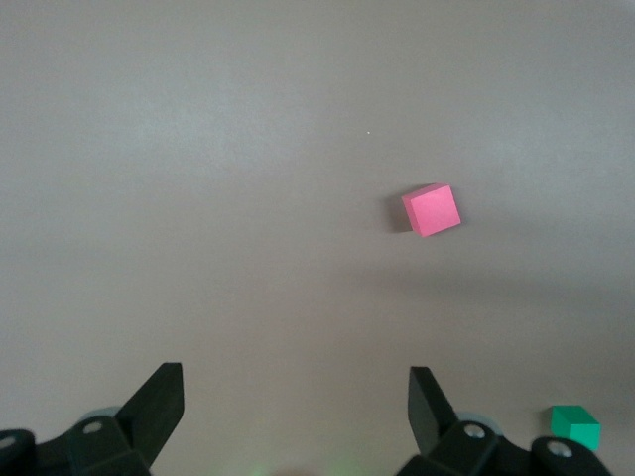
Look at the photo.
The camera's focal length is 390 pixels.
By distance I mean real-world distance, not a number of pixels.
How far off is point (557, 275) from point (447, 96)? -> About 341 millimetres
Give the 3D distance separating point (405, 94) and point (590, 319). -> About 486 millimetres
If you stretched a string from point (150, 129) straight to point (314, 77), how long would it be? -> About 264 millimetres
Does point (604, 341) fall at a range of less than 300 millimetres from the camera? Return a boolean. -> False
In this picture, how far from the camera is point (150, 129)? -> About 591 millimetres
Judge whether point (405, 94) lies more than 300 millimetres away from the camera. Return a boolean. -> True
